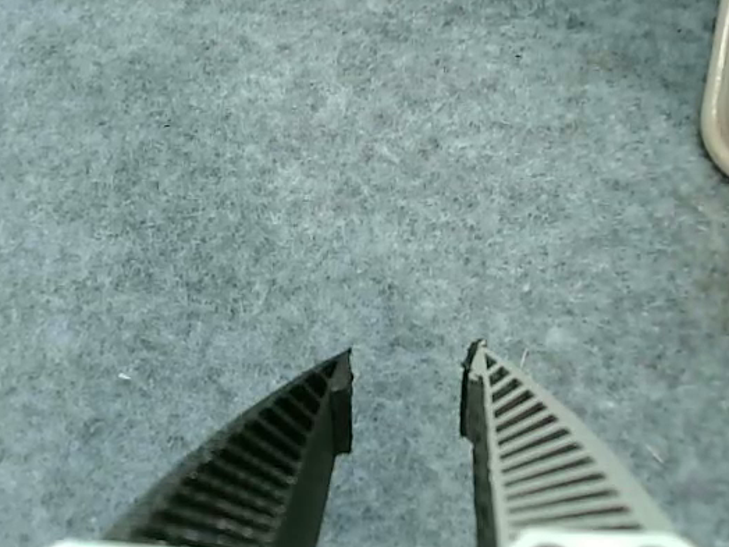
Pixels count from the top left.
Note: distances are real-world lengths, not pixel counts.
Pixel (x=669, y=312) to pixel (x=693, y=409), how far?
around 2.1cm
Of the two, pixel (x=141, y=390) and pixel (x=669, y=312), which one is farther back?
pixel (x=141, y=390)
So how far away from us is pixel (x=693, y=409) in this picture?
around 13.2cm
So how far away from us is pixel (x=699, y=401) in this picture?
around 13.2cm
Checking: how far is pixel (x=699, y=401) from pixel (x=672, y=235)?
around 3.7cm
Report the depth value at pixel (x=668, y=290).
around 14.0cm
